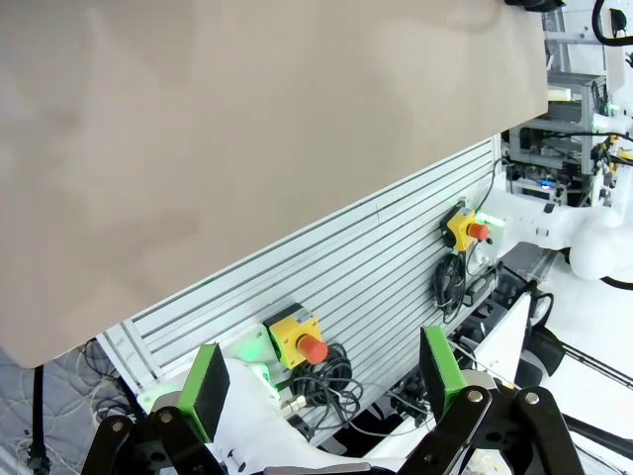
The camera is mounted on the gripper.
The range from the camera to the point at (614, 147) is 188.0 cm.
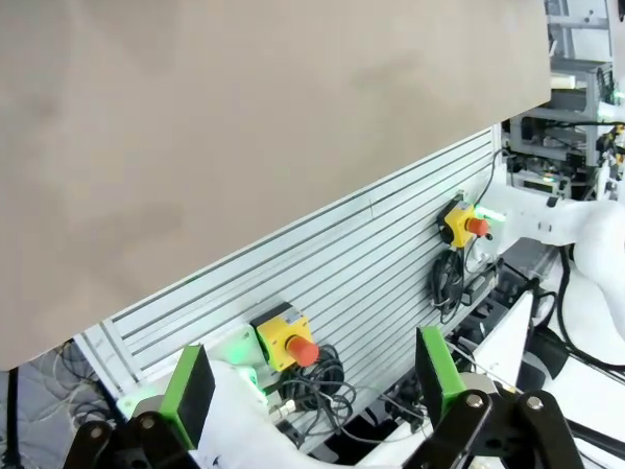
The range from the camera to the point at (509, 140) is 246.4 cm.
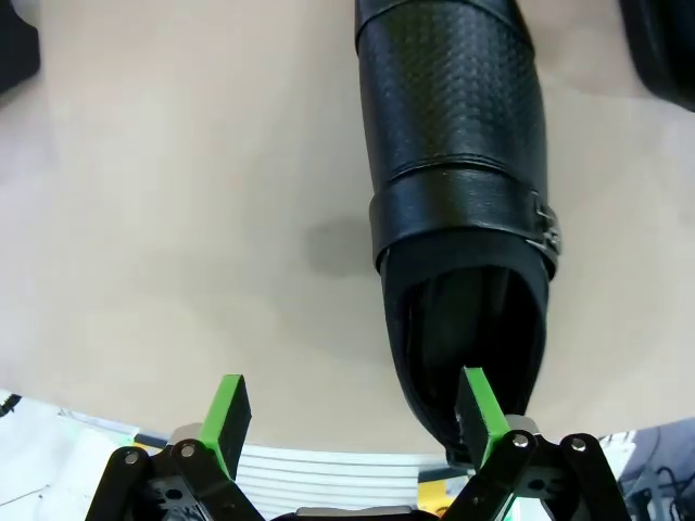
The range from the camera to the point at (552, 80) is 17.5 cm.
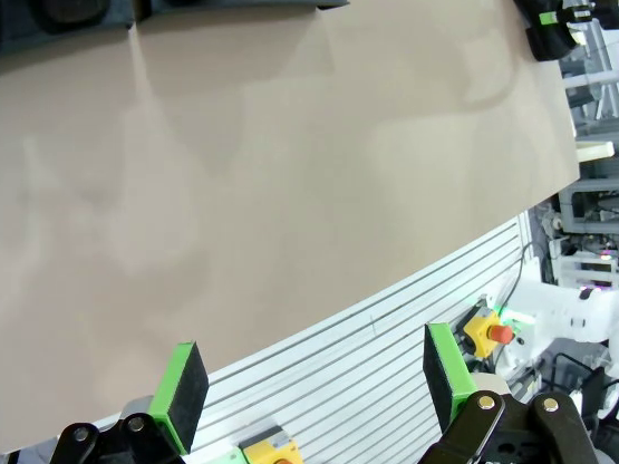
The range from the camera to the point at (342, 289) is 47.6 cm.
